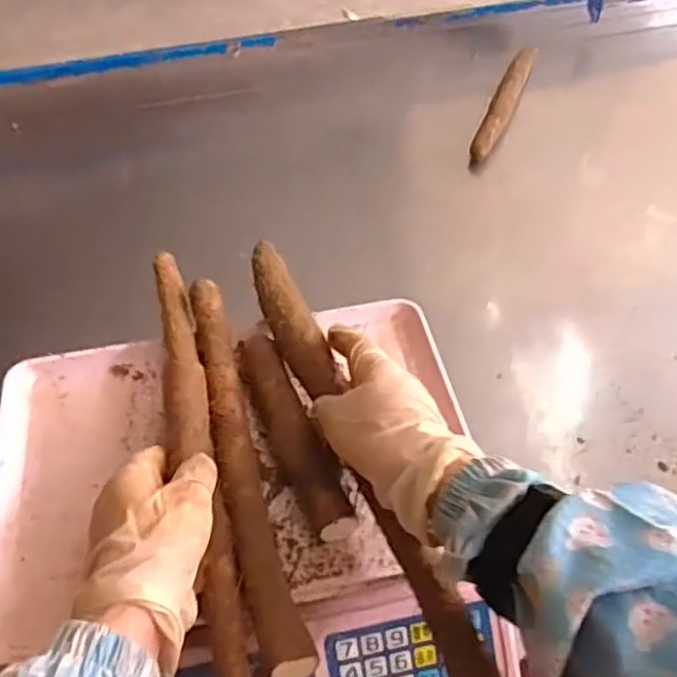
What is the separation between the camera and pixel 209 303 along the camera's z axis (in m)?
0.571

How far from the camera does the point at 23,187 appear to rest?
1.021m

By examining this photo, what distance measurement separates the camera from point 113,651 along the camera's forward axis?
314 millimetres

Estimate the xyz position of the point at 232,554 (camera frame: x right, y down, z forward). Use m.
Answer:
(-0.065, 0.132, 0.433)

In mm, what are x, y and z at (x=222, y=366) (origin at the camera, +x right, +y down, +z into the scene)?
(-87, 21, 534)

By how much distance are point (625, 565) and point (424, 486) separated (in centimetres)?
10.7

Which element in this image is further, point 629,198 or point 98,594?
point 629,198

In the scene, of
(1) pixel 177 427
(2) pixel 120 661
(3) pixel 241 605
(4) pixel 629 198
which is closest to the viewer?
(2) pixel 120 661

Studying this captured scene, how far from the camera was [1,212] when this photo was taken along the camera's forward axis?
100.1 centimetres

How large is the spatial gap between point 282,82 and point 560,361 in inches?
24.89

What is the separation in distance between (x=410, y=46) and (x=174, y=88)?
37.9cm

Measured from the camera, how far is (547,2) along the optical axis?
3.718 ft

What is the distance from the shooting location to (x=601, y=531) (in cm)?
30.6

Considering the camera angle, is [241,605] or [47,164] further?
[47,164]

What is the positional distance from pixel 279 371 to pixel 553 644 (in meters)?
0.287

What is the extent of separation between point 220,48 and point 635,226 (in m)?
0.640

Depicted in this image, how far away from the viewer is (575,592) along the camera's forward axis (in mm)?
285

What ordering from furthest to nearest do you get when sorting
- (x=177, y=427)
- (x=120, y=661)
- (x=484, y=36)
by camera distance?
1. (x=484, y=36)
2. (x=177, y=427)
3. (x=120, y=661)

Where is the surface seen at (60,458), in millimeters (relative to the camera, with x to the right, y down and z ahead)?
(-204, 88, 519)

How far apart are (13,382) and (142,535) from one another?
25.4 cm

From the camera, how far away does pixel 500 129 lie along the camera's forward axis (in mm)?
986

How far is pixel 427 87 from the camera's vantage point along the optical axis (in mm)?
1181

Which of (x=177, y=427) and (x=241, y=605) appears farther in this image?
(x=177, y=427)
